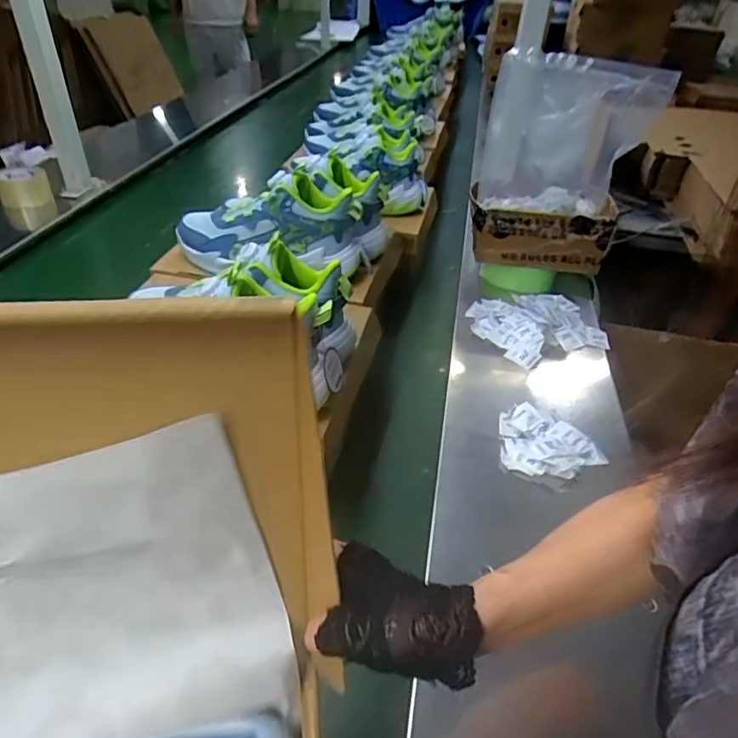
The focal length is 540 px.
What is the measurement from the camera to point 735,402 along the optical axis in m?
0.280

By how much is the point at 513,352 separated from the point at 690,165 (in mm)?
859

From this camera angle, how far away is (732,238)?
105.6 cm

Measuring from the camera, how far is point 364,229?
0.800 m

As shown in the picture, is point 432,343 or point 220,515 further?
point 432,343

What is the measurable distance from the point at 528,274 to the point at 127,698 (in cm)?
85.4

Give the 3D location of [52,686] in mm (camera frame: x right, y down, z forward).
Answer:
(-189, 190, 325)

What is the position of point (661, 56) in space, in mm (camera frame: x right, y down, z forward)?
(1169, -1250, 2180)

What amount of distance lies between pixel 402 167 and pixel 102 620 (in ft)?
2.785

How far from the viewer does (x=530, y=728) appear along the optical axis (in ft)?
1.803

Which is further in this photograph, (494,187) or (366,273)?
(494,187)

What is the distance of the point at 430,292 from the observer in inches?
44.36

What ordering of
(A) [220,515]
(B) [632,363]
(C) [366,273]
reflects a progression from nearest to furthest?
1. (A) [220,515]
2. (C) [366,273]
3. (B) [632,363]

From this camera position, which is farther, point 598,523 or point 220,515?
point 598,523

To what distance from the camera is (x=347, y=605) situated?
0.309m

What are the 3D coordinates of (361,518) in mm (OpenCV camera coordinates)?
(-9, 179, 654)

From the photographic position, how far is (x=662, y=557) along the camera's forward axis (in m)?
0.332

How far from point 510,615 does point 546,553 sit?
0.163 ft

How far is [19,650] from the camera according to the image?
32.4cm

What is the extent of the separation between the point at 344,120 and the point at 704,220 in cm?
81.7

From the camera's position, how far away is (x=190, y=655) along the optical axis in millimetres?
338

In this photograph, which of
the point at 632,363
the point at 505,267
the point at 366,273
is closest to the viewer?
the point at 366,273

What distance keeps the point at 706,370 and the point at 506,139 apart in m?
0.673
